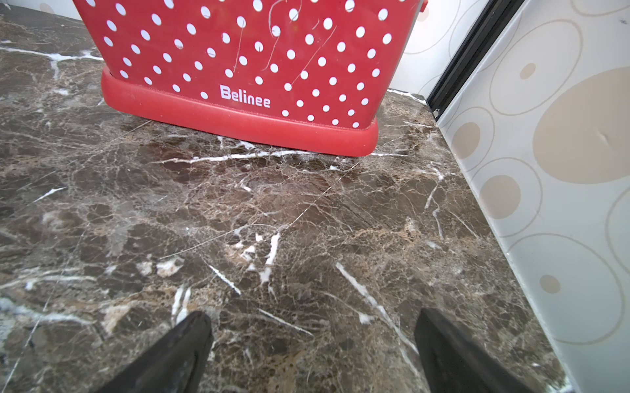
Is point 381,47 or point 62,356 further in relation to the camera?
point 381,47

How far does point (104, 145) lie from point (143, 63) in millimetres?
81

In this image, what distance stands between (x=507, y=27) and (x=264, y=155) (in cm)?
39.5

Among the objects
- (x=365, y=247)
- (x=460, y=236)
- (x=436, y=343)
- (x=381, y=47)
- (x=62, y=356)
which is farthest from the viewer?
(x=460, y=236)

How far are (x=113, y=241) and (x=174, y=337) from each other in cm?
12.8

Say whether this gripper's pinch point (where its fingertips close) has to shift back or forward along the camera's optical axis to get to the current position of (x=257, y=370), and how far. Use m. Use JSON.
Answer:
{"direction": "forward", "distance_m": 0.038}

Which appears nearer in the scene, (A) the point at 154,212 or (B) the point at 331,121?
(A) the point at 154,212

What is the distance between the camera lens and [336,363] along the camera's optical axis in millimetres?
143

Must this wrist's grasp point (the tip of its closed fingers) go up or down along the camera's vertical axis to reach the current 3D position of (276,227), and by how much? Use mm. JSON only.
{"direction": "up", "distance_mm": 25}

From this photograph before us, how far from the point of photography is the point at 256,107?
0.660 ft

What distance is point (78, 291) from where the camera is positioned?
5.39 inches

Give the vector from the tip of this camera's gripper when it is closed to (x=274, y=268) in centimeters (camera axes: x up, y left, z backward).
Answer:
(-0.2, 3.1, -7.4)

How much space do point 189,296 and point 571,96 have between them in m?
0.41

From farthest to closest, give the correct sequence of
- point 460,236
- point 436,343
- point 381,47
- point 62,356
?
point 460,236 → point 381,47 → point 62,356 → point 436,343

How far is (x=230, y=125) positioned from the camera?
211 mm

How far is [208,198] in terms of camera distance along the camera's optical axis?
0.19m

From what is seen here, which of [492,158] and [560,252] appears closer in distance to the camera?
[560,252]

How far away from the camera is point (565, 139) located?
243 mm

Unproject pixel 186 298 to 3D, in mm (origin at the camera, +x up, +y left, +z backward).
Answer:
(-64, 85, -147)

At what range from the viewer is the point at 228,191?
0.654 feet

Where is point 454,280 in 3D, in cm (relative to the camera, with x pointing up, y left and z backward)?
(-7.0, -12.5, -19.5)

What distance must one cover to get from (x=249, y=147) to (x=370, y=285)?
0.17 metres

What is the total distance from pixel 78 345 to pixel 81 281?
0.118ft

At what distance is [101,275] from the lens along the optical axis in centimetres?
14.4

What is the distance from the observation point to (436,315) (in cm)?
8.7

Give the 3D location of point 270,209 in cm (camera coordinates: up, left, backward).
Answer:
(-1.1, 3.9, -19.8)

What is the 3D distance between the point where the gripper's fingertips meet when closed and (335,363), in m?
0.07
